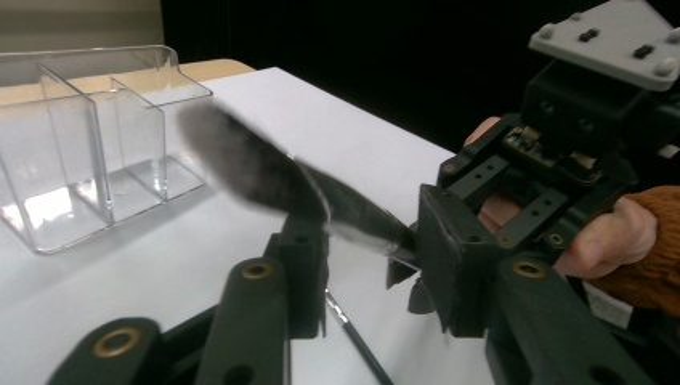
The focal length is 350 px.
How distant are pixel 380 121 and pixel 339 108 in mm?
65

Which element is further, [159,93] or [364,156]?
[364,156]

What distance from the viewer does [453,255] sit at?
0.254 feet

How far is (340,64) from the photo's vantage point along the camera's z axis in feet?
3.300

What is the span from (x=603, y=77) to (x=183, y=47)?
1.376 m

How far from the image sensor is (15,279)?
19.7cm

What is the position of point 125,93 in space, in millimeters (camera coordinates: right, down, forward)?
(-124, -57, 200)

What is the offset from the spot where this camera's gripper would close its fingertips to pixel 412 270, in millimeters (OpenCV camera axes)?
(23, 27, 42)

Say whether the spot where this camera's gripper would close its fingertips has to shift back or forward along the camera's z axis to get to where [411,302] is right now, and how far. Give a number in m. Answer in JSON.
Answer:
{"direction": "forward", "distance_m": 0.028}

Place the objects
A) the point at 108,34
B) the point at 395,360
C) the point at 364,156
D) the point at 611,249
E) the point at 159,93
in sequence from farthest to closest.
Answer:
the point at 108,34, the point at 364,156, the point at 159,93, the point at 395,360, the point at 611,249

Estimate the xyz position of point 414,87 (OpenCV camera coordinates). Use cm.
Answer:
(19.5, -27.9, 91.9)

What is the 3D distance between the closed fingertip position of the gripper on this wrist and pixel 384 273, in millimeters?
177

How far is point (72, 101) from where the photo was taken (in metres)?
0.179

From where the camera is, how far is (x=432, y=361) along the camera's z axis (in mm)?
228

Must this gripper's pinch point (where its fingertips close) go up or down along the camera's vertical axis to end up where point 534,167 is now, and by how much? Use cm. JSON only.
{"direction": "up", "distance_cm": 2.1}

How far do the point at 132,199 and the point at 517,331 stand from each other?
0.845 feet

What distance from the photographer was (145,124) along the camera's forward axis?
22.1 cm

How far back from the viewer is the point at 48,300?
19.3cm

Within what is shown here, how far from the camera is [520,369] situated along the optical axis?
65 mm

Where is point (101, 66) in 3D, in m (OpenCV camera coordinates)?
(-0.163, -0.086, 0.236)

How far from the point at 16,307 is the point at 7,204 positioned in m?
0.064

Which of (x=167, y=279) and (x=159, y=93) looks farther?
(x=159, y=93)

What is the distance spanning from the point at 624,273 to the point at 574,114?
5.58 inches

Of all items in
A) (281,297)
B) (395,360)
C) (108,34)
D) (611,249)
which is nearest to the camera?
(281,297)

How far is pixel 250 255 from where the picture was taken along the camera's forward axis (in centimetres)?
25.7

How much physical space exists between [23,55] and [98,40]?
1.412m

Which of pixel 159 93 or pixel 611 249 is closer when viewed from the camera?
pixel 611 249
